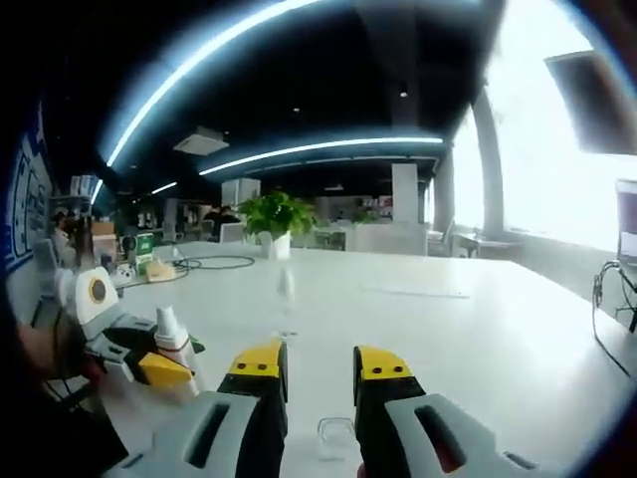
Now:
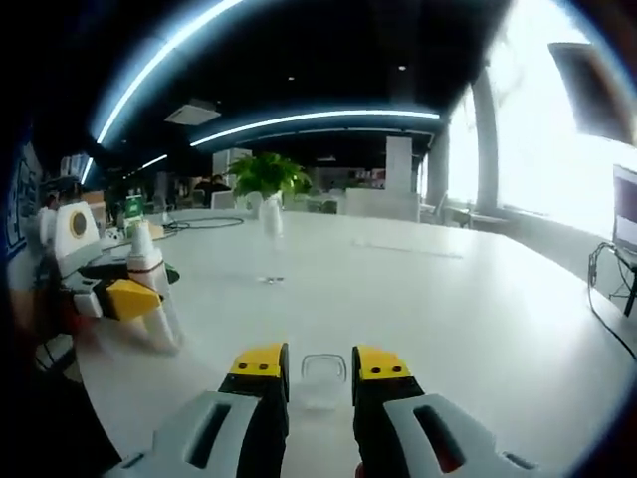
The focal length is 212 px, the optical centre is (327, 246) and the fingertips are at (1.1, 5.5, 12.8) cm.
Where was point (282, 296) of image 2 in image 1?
[296, 352]
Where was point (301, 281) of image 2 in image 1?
[313, 332]
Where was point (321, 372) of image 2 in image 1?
[335, 433]
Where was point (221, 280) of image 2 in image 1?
[236, 334]
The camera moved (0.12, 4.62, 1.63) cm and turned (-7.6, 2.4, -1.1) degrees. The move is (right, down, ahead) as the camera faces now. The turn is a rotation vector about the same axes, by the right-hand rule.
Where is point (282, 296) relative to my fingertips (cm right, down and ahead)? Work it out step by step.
Same point in image 1: (296, 352)
Lens distortion: too large to triangulate
Depth: about 26.3 cm
Right of the camera: about -5.8 cm
Down from the camera: about 6.3 cm
Offset = (right, down, depth) - fingertips = (-5.8, 6.3, 26.3) - (1.1, 5.5, 12.8) = (-6.9, 0.8, 13.5) cm
Is that point where the fingertips would close? no
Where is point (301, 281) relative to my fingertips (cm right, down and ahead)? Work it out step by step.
Same point in image 1: (313, 332)
Lens distortion: too large to triangulate
Depth: about 31.1 cm
Right of the camera = (x - centre x) * depth / focal length = (301 - 327) * 31.1 / 212 = -3.8 cm
Down from the camera = (y - centre y) * depth / focal length = (281 - 246) * 31.1 / 212 = 5.1 cm
Offset = (right, down, depth) - fingertips = (-3.8, 5.1, 31.1) - (1.1, 5.5, 12.8) = (-4.9, -0.4, 18.3) cm
Is that point where the fingertips would close? no
